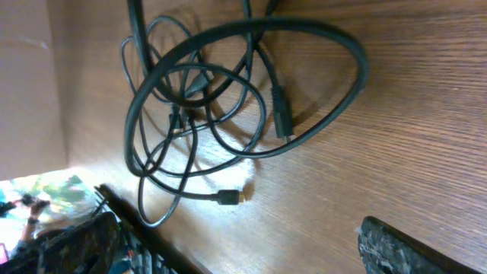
Q: What's the forward offset of the small plug at (230, 197) from the fingertips along the tool axis?
A: 135 mm
Q: Must the jaws be moved left so they line up with the small plug at (230, 197)?
A: yes
